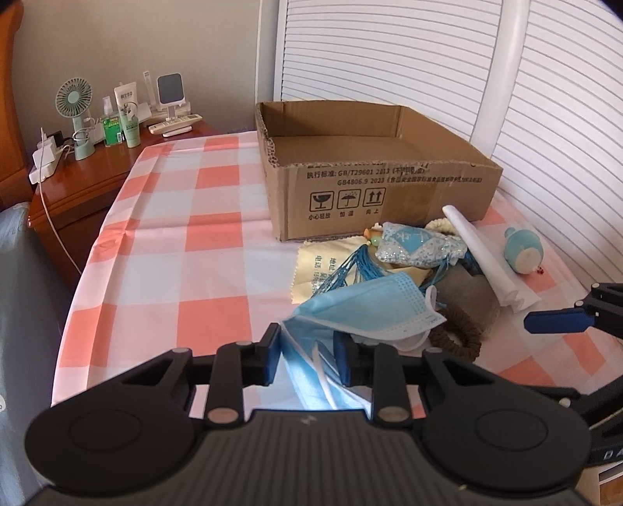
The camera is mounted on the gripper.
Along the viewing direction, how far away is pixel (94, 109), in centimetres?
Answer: 60.4 centimetres.
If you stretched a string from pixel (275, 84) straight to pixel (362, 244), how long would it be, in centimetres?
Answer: 93.5 centimetres.
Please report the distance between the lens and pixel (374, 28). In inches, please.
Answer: 20.4 inches.
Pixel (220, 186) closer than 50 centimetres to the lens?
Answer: Yes.
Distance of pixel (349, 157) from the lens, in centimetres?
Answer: 38.2 centimetres.
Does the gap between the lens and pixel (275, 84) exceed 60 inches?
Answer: No.
